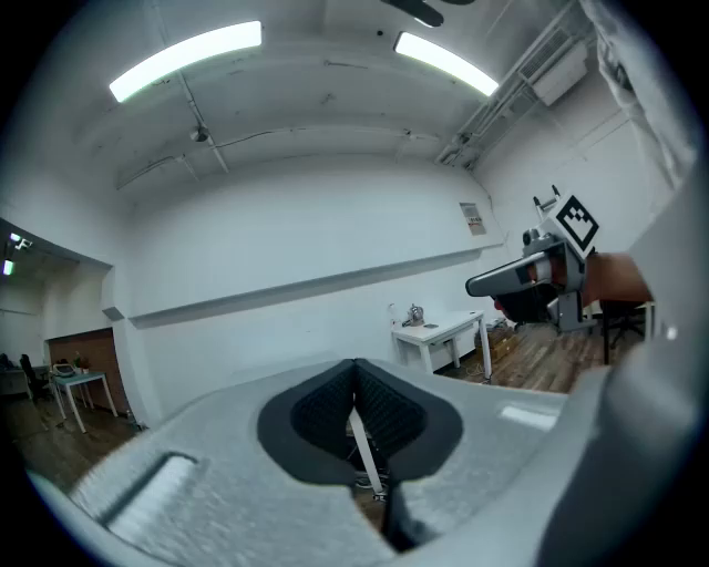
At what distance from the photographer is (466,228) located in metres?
2.169

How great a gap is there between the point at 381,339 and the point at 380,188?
183.7 cm

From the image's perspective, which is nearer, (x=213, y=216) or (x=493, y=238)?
(x=213, y=216)

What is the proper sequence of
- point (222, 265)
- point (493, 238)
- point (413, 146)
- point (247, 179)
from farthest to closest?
point (493, 238) → point (413, 146) → point (247, 179) → point (222, 265)

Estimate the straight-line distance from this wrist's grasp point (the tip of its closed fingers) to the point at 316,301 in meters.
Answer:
1.668

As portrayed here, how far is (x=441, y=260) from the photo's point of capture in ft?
6.924

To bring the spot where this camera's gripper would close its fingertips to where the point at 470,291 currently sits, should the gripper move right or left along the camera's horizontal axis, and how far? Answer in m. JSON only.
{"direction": "right", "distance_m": 0.148}

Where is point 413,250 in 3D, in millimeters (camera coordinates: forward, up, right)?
(1884, 356, 699)

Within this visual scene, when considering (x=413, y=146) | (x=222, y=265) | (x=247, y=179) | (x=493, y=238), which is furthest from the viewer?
(x=493, y=238)

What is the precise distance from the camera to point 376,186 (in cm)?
195.2

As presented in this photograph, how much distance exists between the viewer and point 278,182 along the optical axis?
1.713m

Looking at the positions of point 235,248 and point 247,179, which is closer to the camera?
point 235,248

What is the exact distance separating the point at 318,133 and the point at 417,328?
246.6 centimetres

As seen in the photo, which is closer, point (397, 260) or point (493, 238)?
point (397, 260)

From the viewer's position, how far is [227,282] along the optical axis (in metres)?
1.431

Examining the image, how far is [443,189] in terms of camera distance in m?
2.217

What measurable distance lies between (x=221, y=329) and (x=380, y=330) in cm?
174.2

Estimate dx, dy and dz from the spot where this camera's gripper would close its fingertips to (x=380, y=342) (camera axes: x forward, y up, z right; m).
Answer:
(1.655, -0.629, 0.282)

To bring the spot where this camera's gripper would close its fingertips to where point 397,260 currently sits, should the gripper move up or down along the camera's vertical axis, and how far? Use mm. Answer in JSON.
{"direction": "up", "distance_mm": 279}

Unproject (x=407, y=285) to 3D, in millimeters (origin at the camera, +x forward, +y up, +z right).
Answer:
(1945, -50, 633)

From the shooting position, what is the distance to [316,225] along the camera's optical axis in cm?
170.7

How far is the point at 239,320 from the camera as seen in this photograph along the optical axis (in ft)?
5.028

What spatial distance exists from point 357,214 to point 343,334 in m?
1.345

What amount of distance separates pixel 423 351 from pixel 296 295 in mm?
1326

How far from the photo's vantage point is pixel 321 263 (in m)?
1.647

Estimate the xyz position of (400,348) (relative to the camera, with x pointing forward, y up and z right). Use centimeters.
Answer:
(172.2, -73.9, 50.6)

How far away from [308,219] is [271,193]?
0.571 metres
